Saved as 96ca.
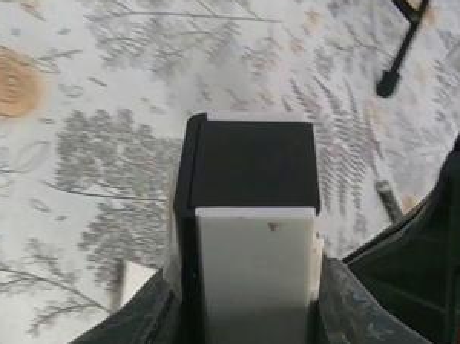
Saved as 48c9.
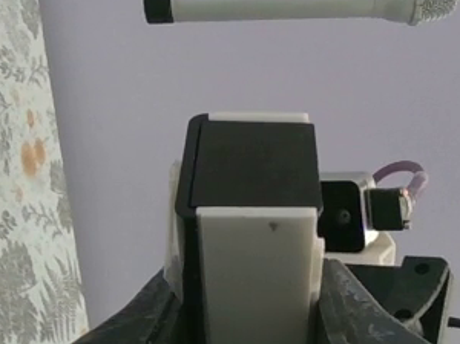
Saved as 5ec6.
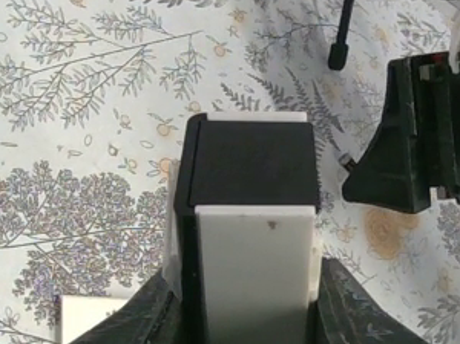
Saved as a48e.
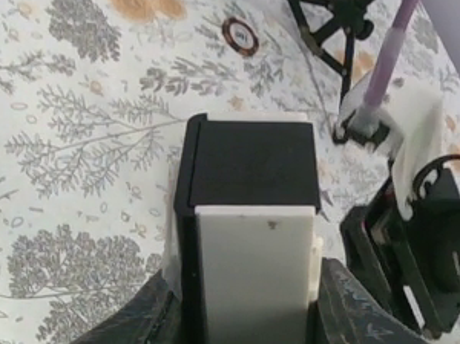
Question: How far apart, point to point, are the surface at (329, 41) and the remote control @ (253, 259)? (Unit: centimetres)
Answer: The distance is about 61.4 cm.

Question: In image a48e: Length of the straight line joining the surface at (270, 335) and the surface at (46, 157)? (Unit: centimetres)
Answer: About 33.8 cm.

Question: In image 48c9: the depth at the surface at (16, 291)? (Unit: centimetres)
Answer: Roughly 63.1 cm from the viewpoint.

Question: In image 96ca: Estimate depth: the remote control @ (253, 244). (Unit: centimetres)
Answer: 10.2 cm, roughly.

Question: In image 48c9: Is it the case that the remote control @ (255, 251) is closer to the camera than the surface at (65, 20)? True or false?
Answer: true

